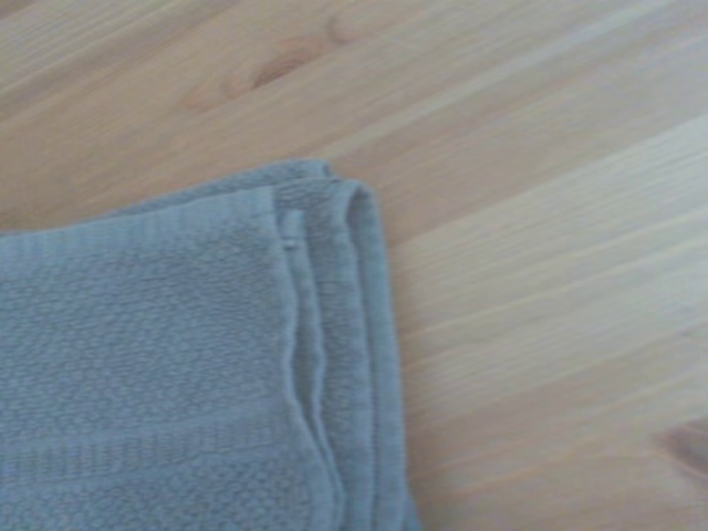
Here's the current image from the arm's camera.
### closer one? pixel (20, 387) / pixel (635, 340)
pixel (635, 340)

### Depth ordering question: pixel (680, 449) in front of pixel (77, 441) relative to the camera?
yes

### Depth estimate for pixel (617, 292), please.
around 237 millimetres

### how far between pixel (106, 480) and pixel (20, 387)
around 53 millimetres

